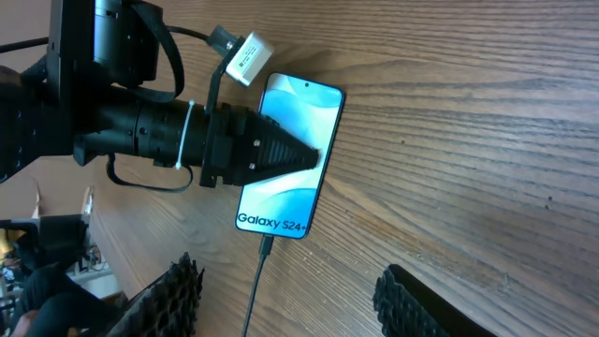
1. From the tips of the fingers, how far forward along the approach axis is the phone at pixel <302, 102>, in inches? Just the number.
8.4
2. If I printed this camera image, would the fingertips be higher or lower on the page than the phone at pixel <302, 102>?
lower
